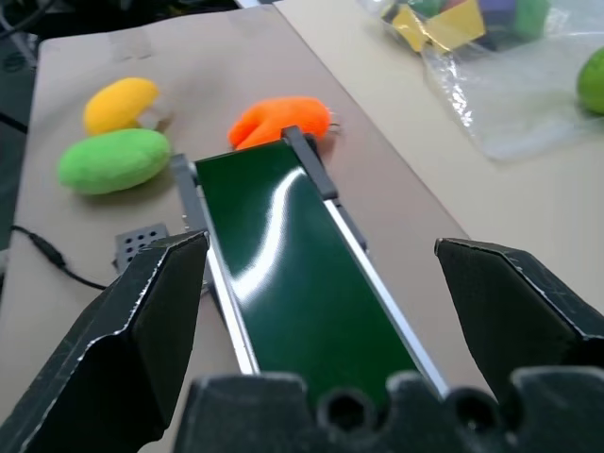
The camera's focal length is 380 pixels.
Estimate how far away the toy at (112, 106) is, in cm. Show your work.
Actual size ~ 7.9 cm
Edge pixels: (85, 109), (159, 101)
Size in pixels = sqrt((159 - 85)**2 + (109 - 101)**2) = 74 px
Distance from the camera = focal length * actual size / size in pixels = 380 * 7.9 / 74 = 40.6 cm
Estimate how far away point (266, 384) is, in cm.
4.9
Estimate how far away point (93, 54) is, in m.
0.571
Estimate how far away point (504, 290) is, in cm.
7.3
